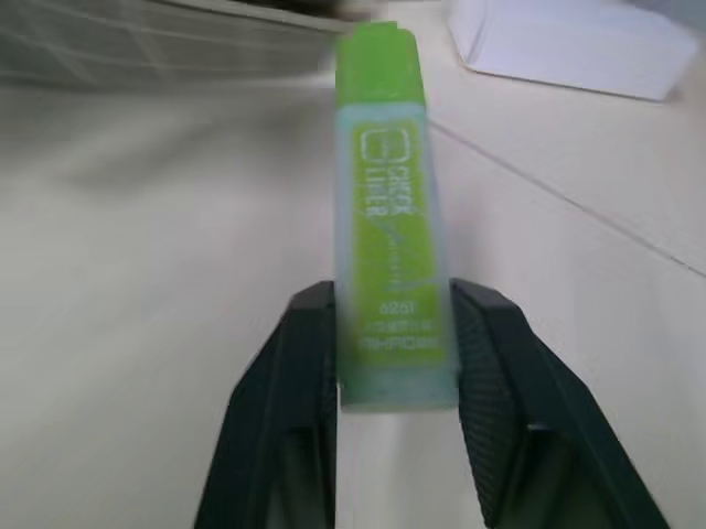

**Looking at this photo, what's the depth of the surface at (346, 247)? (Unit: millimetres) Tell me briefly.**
Roughly 91 millimeters.

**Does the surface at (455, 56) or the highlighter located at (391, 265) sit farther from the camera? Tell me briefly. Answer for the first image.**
The surface at (455, 56) is the more distant one.

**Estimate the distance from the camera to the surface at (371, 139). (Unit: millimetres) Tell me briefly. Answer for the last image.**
103 millimeters or so.

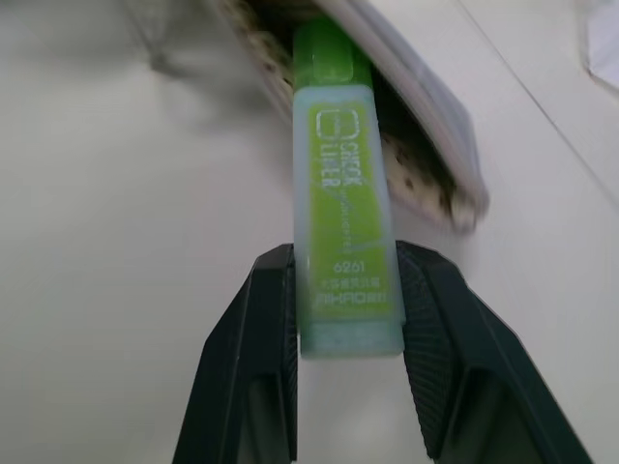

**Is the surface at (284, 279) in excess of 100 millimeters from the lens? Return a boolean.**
false

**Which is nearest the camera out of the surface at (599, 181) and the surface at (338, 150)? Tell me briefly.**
The surface at (338, 150) is the nearer one.

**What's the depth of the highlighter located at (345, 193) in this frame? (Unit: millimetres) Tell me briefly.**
It's about 92 millimeters away.

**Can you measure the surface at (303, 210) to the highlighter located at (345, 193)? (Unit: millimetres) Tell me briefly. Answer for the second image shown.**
11 millimeters

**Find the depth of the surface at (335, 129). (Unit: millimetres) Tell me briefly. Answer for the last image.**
The camera is 101 millimeters from the surface at (335, 129).

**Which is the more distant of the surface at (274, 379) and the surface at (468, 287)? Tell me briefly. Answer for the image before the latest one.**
The surface at (468, 287), by depth.

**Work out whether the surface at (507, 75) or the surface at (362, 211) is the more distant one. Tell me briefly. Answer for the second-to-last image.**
That's the surface at (507, 75).

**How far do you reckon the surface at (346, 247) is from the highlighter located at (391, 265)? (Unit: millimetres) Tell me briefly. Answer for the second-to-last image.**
Estimated: 10 millimeters.

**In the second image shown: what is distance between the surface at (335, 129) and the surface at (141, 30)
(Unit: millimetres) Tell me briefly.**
My estimate is 139 millimeters.

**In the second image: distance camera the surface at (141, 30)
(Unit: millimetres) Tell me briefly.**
Depth: 183 millimeters.

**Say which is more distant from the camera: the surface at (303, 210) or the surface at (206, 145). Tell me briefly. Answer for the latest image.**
The surface at (206, 145), by depth.

